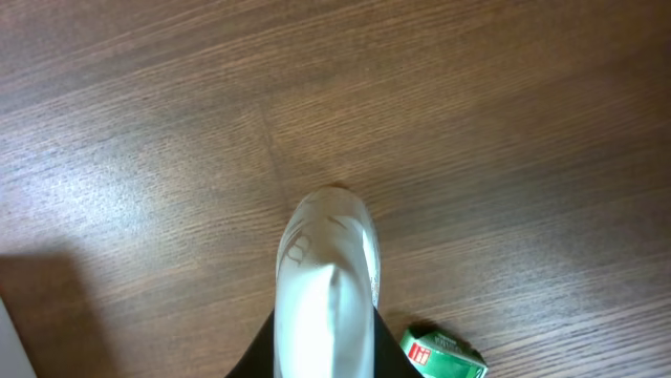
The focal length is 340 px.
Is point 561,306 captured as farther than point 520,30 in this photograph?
Yes

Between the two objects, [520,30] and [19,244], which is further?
[19,244]

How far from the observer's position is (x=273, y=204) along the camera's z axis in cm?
24.1

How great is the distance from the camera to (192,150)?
0.238 metres

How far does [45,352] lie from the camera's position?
0.257 metres

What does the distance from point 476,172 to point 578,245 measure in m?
0.091

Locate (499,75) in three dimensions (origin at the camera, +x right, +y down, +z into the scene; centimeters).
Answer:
(11.3, -7.6, 22.8)

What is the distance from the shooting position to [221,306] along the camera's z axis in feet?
0.821

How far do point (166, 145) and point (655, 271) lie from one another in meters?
0.360

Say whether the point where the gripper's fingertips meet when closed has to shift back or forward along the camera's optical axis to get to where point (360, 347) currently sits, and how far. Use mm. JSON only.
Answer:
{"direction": "back", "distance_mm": 31}

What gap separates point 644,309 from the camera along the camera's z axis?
0.804ft

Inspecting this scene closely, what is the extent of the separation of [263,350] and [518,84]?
238mm

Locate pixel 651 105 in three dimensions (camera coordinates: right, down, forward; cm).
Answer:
(21.7, -5.6, 22.9)

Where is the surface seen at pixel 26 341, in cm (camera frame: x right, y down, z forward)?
(-23.2, 11.7, 25.6)

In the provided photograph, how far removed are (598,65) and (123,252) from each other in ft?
1.171

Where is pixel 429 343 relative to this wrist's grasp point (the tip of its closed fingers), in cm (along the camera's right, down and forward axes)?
(6.5, 7.0, 13.2)

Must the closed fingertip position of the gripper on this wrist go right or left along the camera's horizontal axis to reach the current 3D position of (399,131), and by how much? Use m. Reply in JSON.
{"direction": "right", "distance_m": 0.047}

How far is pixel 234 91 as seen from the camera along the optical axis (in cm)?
23.3

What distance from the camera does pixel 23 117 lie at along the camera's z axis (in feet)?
0.778

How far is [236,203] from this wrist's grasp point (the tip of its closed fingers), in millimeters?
163

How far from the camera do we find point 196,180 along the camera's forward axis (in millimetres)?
240

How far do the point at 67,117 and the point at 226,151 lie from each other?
115 mm

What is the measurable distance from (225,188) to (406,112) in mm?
136

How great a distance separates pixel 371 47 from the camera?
8.97 inches
